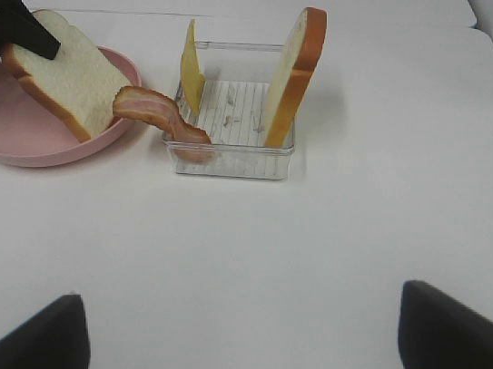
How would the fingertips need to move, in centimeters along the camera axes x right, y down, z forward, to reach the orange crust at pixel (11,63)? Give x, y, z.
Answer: (-21.4, -16.2, 31.6)
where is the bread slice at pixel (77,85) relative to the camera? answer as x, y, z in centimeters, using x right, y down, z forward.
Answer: (-17.1, -12.4, 49.1)
